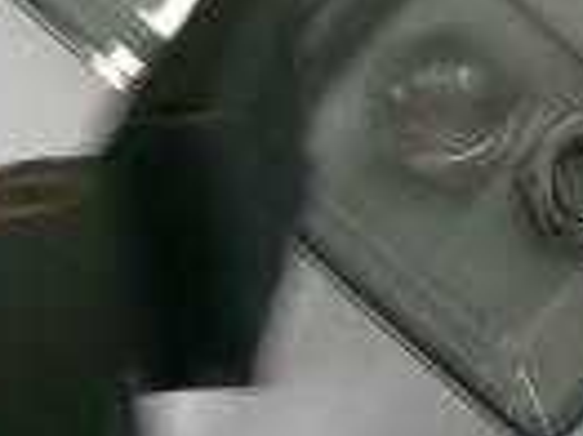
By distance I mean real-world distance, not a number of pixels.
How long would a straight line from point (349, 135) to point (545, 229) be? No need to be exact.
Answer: I'd say 4 centimeters.
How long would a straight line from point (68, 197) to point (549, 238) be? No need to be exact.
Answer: I'd say 9 centimeters.
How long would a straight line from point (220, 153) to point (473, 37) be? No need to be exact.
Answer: I'd say 9 centimeters.
